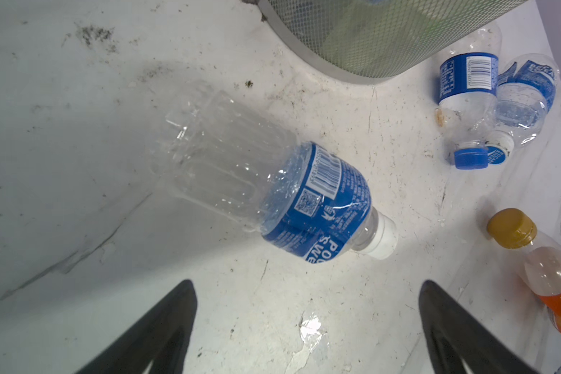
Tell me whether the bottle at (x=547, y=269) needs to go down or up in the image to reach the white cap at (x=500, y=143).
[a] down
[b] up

b

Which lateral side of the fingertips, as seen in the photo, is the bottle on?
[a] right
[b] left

a

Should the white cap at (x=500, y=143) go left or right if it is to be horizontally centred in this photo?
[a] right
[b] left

b

